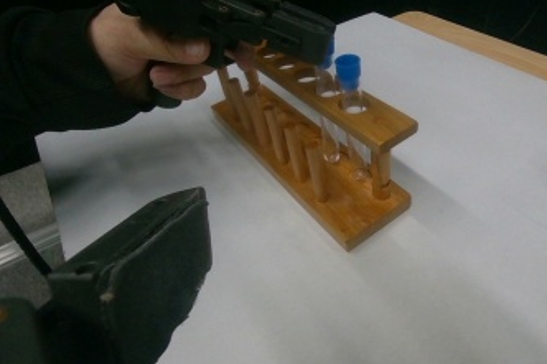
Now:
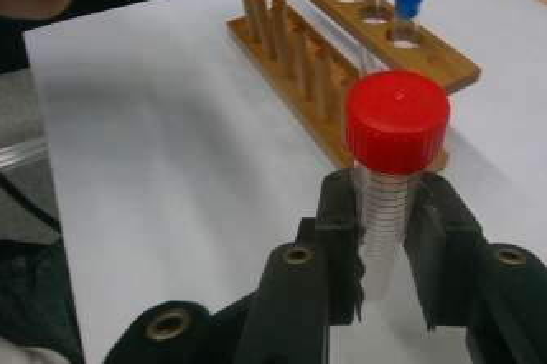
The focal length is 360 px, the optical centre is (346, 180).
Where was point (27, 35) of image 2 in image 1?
[38, 138]
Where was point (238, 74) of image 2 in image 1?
[223, 149]
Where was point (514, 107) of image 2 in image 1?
[466, 147]
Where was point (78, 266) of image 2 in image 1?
hidden
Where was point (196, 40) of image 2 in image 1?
[186, 124]
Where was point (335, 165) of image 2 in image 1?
[313, 217]
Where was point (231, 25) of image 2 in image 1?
[215, 108]
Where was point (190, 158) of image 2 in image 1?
hidden
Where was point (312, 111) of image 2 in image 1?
[289, 172]
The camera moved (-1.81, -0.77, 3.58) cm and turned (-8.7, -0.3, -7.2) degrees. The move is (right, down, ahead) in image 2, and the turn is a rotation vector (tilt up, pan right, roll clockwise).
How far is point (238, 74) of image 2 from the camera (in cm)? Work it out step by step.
Same point in image 1: (223, 149)
Lens distortion: small
Without the rotation = (223, 149) rotated by (8.7, 0.3, 7.2) degrees = (230, 77)
Shift in x = 230 - 238 = -8 px, too small to triangulate
Depth ≈ 31.9 cm
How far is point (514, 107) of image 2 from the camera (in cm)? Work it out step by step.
Same point in image 1: (466, 147)
Lens distortion: small
Without the rotation = (466, 147) rotated by (8.7, 0.3, 7.2) degrees = (478, 107)
Shift in x = 478 - 514 = -36 px
Pixels from centre = 478 - 346 = 132 px
Depth = (focal length × move right - pixels from centre × move ahead) / shift = (360 × (-1.81) - 132 × 3.58) / (-36) = (-651.6 - 472.56) / (-36) = -1124.16 / (-36) = 31.2 cm
